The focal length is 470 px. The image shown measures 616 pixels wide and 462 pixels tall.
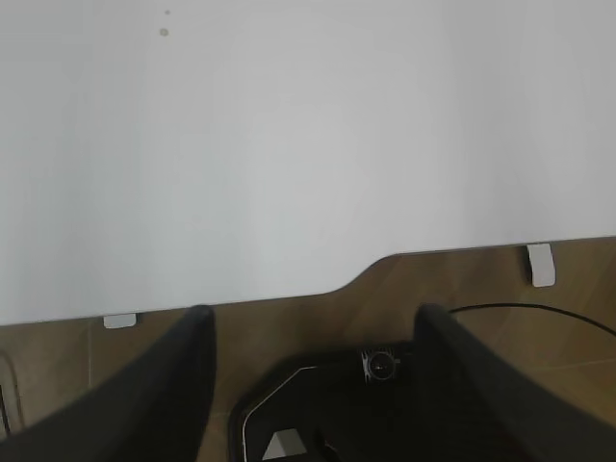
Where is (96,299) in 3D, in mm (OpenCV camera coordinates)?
(-142, 56, 320)

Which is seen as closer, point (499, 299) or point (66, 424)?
point (66, 424)

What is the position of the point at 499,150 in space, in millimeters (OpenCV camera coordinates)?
(162, -55, 403)

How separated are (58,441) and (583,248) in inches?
53.40

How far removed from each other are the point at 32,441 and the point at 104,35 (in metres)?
0.36

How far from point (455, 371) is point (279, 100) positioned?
315 mm

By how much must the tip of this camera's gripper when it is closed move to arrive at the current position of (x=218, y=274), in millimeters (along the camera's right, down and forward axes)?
(-66, 11, 218)

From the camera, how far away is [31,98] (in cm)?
34.1

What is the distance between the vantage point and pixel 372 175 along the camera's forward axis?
37.7cm

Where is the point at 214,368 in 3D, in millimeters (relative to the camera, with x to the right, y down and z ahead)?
(-23, 37, 117)

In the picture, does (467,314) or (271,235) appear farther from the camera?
(467,314)

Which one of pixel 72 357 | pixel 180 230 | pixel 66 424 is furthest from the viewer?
pixel 72 357

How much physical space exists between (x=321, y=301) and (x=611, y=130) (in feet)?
2.35

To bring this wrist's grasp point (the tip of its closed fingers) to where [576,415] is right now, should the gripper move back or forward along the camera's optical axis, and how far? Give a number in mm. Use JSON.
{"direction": "back", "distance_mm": 48}

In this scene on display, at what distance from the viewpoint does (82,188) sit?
334 millimetres

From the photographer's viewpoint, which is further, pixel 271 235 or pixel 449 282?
pixel 449 282

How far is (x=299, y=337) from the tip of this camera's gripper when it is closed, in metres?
0.93

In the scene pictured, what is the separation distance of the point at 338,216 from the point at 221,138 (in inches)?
4.22

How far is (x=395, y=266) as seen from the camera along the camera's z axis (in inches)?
43.32

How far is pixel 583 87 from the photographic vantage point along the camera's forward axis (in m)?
0.43

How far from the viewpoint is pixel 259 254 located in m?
0.35

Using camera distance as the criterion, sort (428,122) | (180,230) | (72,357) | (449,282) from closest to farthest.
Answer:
(180,230) < (428,122) < (72,357) < (449,282)

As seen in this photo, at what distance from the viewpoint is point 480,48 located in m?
0.42

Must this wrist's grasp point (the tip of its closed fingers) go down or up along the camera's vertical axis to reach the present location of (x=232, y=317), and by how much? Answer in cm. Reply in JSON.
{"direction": "down", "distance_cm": 18.5}

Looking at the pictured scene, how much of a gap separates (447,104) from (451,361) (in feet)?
1.14

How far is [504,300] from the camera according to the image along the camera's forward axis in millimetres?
1143

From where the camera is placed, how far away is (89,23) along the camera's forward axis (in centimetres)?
36.1
